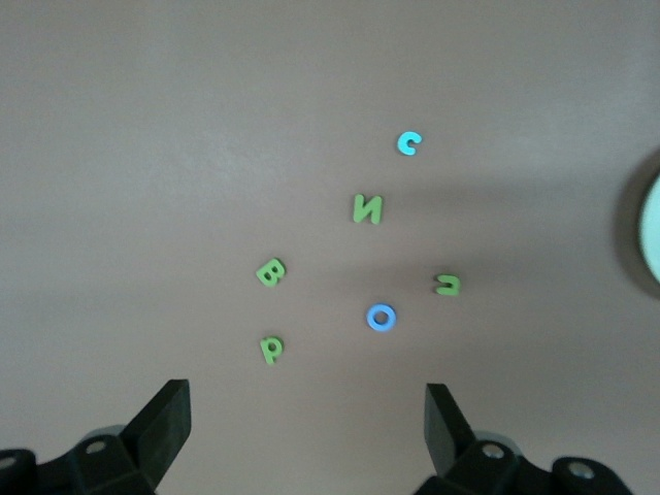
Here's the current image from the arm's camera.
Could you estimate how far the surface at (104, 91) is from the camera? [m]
0.442 m or so.
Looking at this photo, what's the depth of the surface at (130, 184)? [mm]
It's about 460 mm away.
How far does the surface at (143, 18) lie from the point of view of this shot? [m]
Depth: 0.428 m.
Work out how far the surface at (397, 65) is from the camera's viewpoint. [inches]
It's 16.9 in away.
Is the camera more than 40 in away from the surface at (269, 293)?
no
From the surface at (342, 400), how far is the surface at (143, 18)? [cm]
Looks like 49.5 cm.
